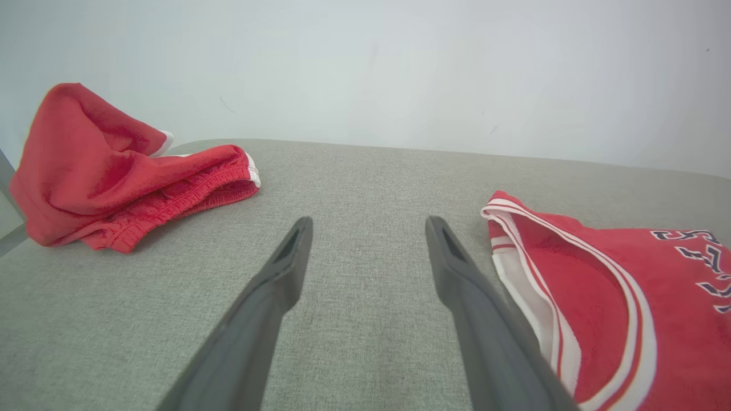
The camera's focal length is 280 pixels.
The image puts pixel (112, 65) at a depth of 54.6 centimeters.
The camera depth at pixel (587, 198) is 32.3 centimeters.
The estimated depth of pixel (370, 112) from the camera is 57.9 centimeters.
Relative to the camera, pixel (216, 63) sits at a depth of 54.1 centimeters.
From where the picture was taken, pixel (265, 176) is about 33.6 centimeters away.
